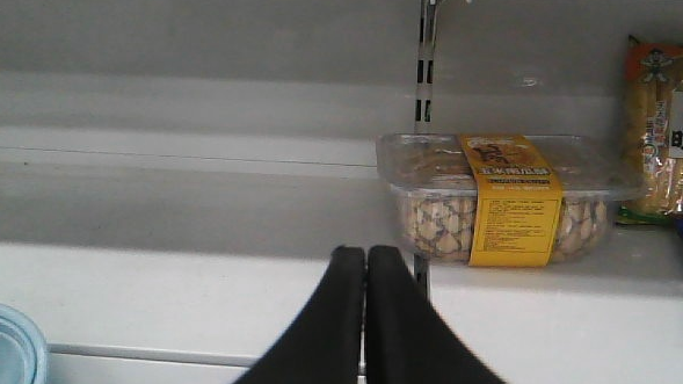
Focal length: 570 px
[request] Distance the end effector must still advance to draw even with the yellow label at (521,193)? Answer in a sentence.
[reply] The forward distance from the fingertips along the tool axis to the yellow label at (521,193) is 34.6 centimetres.
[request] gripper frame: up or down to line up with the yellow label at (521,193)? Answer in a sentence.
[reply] In the tool frame, the vertical direction toward the yellow label at (521,193) is down.
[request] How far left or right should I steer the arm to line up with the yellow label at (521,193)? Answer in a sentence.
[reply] The side-to-side move that centers the gripper on the yellow label at (521,193) is 13.8 centimetres to the right.
